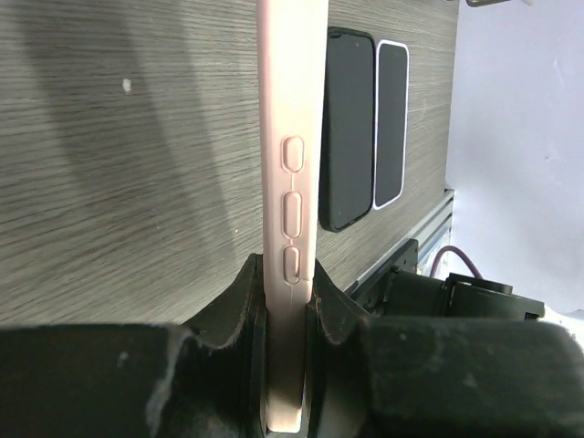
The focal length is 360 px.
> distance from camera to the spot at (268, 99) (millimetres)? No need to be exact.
67 millimeters
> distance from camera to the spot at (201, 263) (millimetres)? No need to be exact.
193 millimeters
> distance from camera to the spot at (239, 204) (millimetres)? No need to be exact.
209 millimeters
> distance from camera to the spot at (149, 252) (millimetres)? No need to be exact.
166 millimeters
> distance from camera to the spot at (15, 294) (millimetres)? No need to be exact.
126 millimeters
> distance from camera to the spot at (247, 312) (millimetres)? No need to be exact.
86 millimeters
